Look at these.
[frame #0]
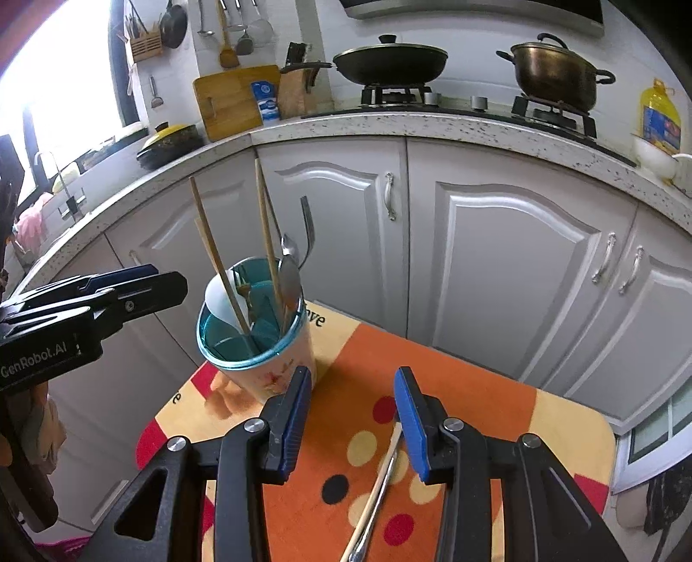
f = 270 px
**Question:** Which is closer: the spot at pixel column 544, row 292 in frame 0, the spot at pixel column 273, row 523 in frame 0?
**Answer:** spot at pixel column 273, row 523 in frame 0

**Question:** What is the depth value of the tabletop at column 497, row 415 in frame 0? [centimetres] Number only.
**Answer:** 25.6

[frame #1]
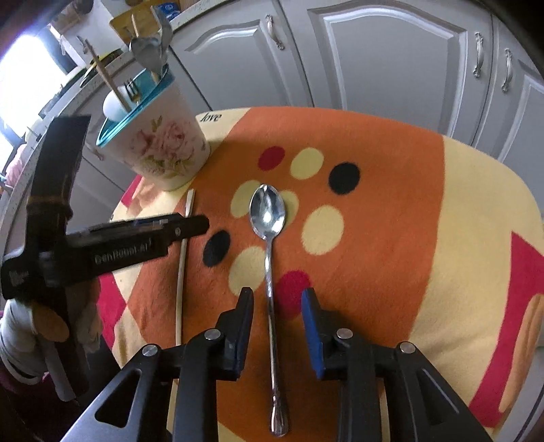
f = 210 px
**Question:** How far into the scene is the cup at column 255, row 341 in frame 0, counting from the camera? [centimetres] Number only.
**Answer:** 27.9

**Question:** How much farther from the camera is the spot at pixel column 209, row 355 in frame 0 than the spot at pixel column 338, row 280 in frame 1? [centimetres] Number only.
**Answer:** 9.1

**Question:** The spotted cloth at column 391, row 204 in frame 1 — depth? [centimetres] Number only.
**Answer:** 14.5

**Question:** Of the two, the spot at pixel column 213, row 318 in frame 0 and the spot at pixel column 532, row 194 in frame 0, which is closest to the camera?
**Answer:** spot at pixel column 213, row 318 in frame 0

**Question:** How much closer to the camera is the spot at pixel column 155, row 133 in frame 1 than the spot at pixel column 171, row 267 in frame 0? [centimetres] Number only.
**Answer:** 39.9

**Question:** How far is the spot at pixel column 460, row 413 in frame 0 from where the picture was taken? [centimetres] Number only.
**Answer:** 26.8

